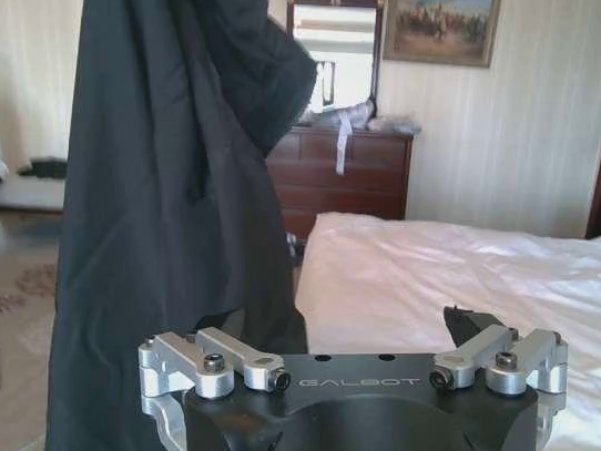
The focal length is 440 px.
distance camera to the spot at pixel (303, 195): 3.099m
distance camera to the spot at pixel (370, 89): 3.302m
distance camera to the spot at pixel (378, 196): 3.071m
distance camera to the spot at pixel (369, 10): 3.160m
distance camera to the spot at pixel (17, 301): 2.243m
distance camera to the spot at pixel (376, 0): 3.139m
